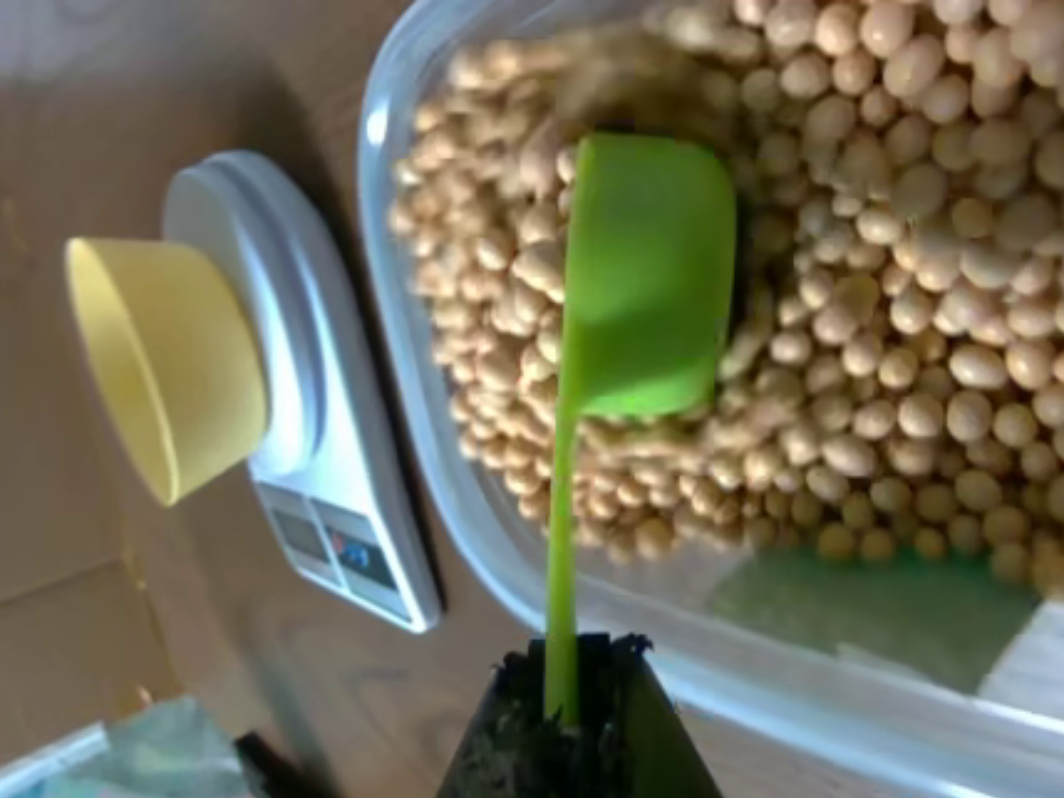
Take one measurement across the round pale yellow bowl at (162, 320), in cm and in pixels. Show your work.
Actual size: about 9.9 cm
Edges: (137, 241), (213, 477)
Apparent size = sqrt((213 - 137)^2 + (477 - 241)^2) = 248 px
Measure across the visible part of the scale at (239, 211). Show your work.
Actual size: about 21.9 cm
Edges: (219, 154), (385, 618)
Apparent size = sqrt((385 - 219)^2 + (618 - 154)^2) = 493 px
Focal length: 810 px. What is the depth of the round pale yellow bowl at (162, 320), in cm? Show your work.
Distance = focal length * actual size / apparent size = 810 * 9.9 / 248 = 32.3 cm
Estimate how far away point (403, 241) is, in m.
0.157
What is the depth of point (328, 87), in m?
0.301
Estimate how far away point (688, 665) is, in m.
0.131
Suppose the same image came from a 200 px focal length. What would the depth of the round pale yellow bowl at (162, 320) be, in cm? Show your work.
Distance = focal length * actual size / apparent size = 200 * 9.9 / 248 = 8.0 cm
